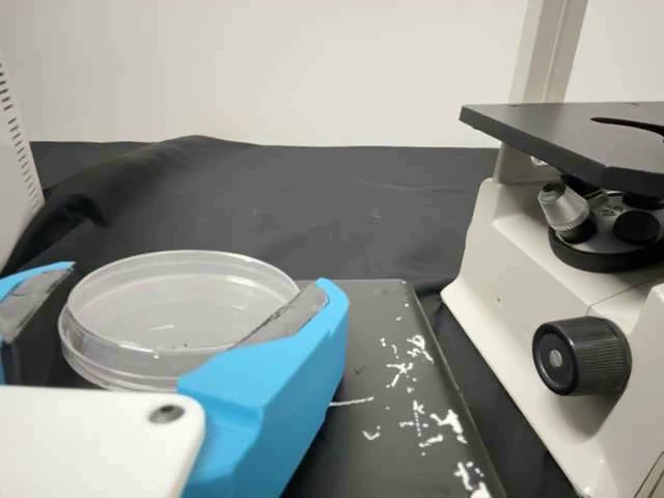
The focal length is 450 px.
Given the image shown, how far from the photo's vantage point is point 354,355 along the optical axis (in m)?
0.185

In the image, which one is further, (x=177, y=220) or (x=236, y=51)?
(x=236, y=51)

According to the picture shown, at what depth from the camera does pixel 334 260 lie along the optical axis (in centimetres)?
49.9

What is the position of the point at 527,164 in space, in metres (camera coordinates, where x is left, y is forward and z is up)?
(-0.153, 0.358, 0.066)

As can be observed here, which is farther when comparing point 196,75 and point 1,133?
point 196,75

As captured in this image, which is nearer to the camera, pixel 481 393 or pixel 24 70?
pixel 481 393

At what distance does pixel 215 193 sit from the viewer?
26.96 inches

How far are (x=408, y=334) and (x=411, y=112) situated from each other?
77.8cm

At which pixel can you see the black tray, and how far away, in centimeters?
(394, 323), 20.5 centimeters

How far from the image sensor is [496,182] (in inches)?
14.45

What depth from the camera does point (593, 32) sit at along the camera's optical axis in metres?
0.805

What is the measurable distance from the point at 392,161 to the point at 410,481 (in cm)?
75.5

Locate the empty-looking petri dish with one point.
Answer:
(171, 312)

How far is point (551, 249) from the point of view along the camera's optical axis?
1.041 feet

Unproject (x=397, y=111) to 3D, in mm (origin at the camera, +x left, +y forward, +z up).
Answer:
(-130, 901, 272)

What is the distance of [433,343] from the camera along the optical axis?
194 millimetres

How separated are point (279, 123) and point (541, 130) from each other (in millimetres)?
716

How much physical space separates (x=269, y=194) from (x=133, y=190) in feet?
0.620

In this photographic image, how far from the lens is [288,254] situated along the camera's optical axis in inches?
20.24
